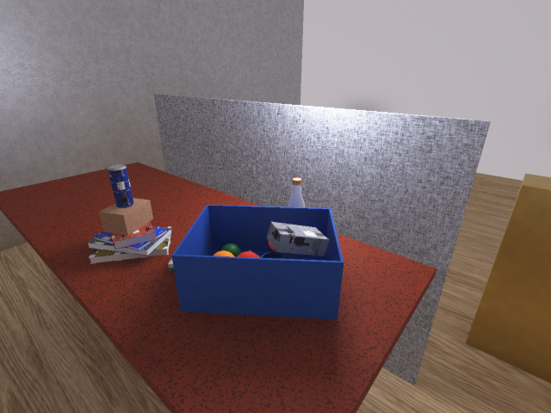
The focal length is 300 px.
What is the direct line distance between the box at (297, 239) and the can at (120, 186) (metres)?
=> 0.593
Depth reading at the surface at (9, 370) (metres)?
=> 1.459
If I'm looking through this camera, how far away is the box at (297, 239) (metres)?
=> 0.758
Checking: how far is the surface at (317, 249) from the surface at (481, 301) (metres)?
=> 1.206
